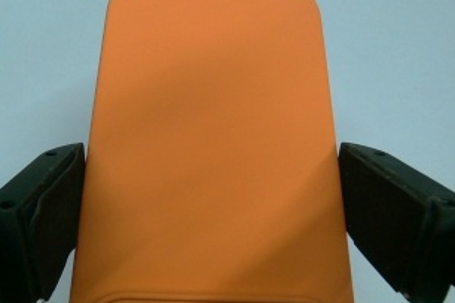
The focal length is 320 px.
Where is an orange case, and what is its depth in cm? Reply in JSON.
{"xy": [213, 247], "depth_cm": 8.2}
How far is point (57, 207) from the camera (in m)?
0.076
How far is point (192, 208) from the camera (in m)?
0.084
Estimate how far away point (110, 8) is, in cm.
10.0
